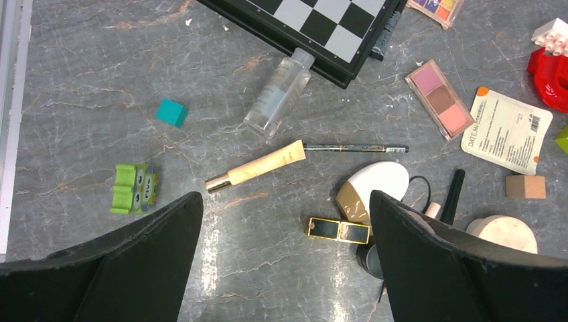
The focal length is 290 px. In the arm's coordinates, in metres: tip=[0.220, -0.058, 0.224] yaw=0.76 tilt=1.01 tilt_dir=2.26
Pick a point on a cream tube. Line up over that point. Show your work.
Cream tube: at (291, 154)
Where the gripper would land: (267, 198)
Offset right in the image: about 0.028 m
Offset up in the image: about 0.052 m
Image right, in the arm's axes = (cos(yaw), sin(yaw)) = (cos(0.76), sin(0.76)) = (0.725, 0.689)
Image up, in the arm's axes = (-sin(yaw), cos(yaw)) = (-0.689, 0.725)
Move = offset right * image right + offset up * image up = 0.028 * (0.725, 0.689) + 0.052 * (-0.689, 0.725) = (-0.016, 0.057) m
New position = tip + move = (0.220, -0.058) + (-0.016, 0.057) = (0.204, -0.001) m
Distance to move = sqrt((-0.016)^2 + 0.057^2) = 0.059 m
Already lined up (within 0.02 m)? 0.059 >= 0.02, so no
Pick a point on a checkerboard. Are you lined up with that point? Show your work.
Checkerboard: at (332, 27)
Where the gripper would land: (267, 198)
Offset right in the image: about 0.075 m
Offset up in the image: about 0.204 m
Image right, in the arm's axes = (cos(yaw), sin(yaw)) = (cos(0.76), sin(0.76)) = (0.725, 0.689)
Image up, in the arm's axes = (-sin(yaw), cos(yaw)) = (-0.689, 0.725)
Move = offset right * image right + offset up * image up = 0.075 * (0.725, 0.689) + 0.204 * (-0.689, 0.725) = (-0.086, 0.200) m
New position = tip + move = (0.220, -0.058) + (-0.086, 0.200) = (0.134, 0.142) m
Distance to move = sqrt((-0.086)^2 + 0.200^2) = 0.218 m
Lined up (within 0.02 m)? 0.218 >= 0.02, so no
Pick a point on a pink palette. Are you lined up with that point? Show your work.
Pink palette: at (427, 80)
Where the gripper would land: (267, 198)
Offset right in the image: about 0.215 m
Offset up in the image: about 0.156 m
Image right, in the arm's axes = (cos(yaw), sin(yaw)) = (cos(0.76), sin(0.76)) = (0.725, 0.689)
Image up, in the arm's axes = (-sin(yaw), cos(yaw)) = (-0.689, 0.725)
Move = offset right * image right + offset up * image up = 0.215 * (0.725, 0.689) + 0.156 * (-0.689, 0.725) = (0.048, 0.261) m
New position = tip + move = (0.220, -0.058) + (0.048, 0.261) = (0.268, 0.203) m
Distance to move = sqrt(0.048^2 + 0.261^2) = 0.265 m
Lined up (within 0.02 m)? 0.265 >= 0.02, so no
